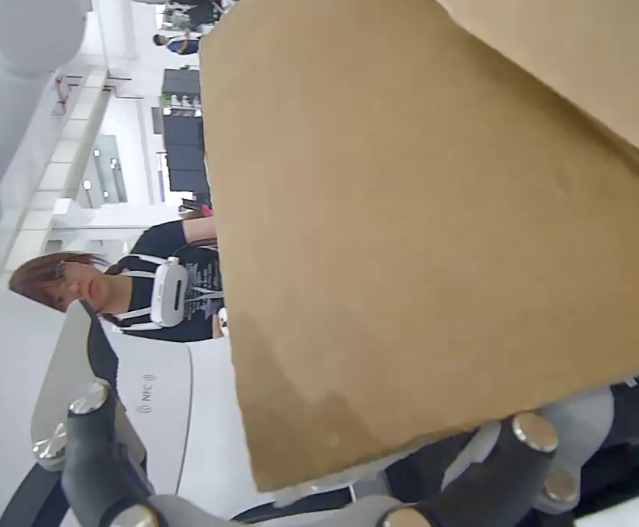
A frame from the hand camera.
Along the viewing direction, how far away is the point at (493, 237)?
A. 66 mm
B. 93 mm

B.

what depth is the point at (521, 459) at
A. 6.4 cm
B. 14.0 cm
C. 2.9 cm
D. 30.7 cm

A.

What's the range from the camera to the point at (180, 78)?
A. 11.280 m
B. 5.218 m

B.

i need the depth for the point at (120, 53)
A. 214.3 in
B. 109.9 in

A.

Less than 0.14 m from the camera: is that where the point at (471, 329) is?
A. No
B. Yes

B.

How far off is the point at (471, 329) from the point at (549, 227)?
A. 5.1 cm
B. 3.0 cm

B.

